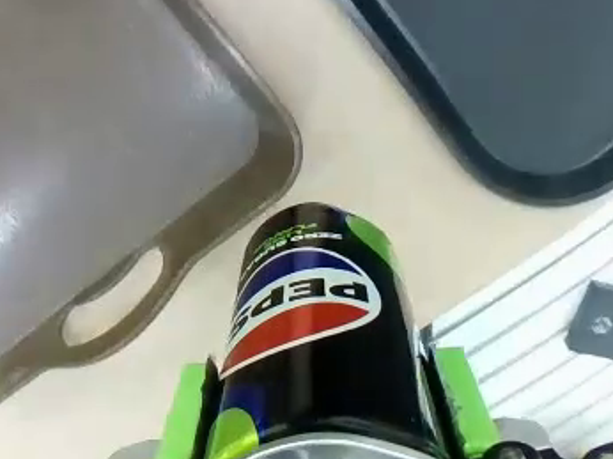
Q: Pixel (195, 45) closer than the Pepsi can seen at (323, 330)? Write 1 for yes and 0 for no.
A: 0
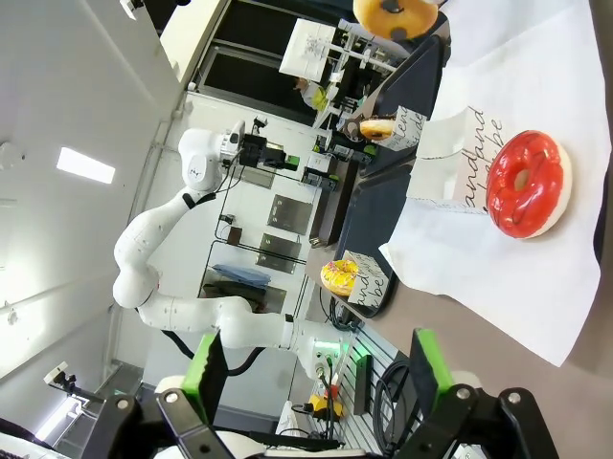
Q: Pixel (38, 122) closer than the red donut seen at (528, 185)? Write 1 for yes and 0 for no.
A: 0
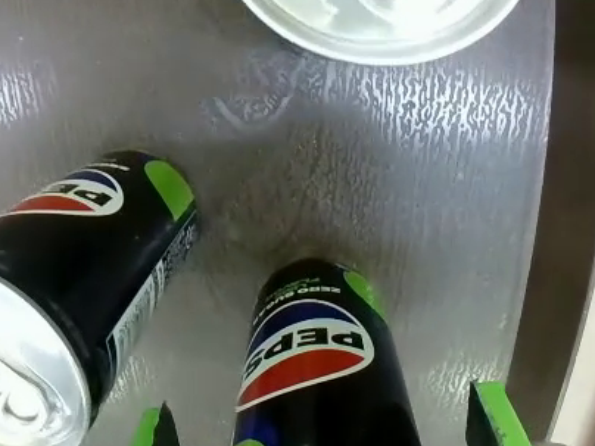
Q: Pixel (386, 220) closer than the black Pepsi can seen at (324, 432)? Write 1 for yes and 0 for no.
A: 0
